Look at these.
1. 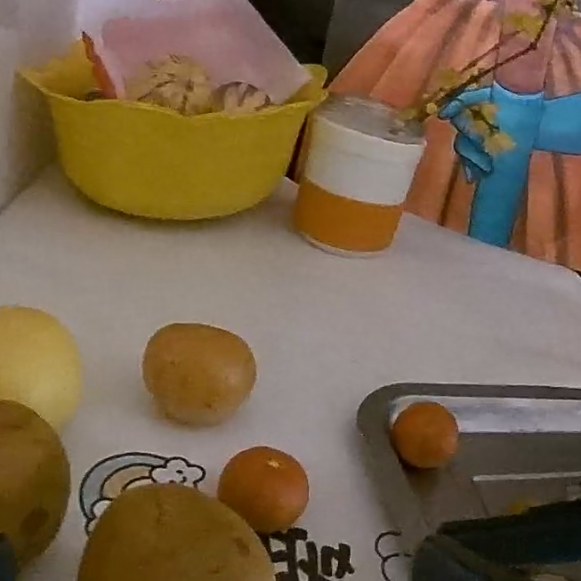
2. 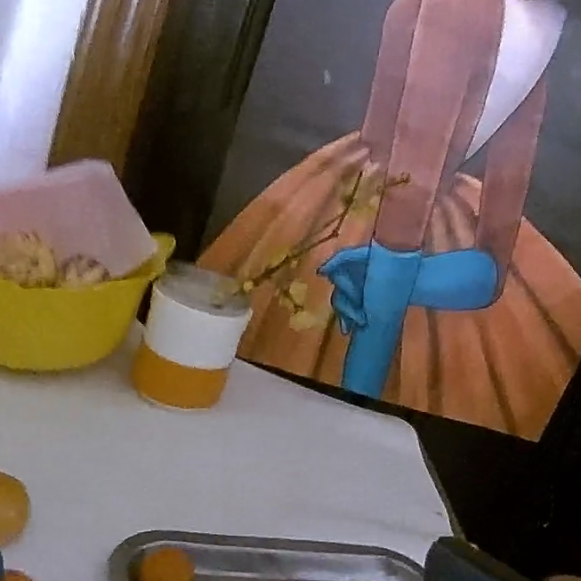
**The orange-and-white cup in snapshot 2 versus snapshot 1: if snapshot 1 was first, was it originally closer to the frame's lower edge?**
no

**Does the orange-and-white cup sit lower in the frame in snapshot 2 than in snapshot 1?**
yes

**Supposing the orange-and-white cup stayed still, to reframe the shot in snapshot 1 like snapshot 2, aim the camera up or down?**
up

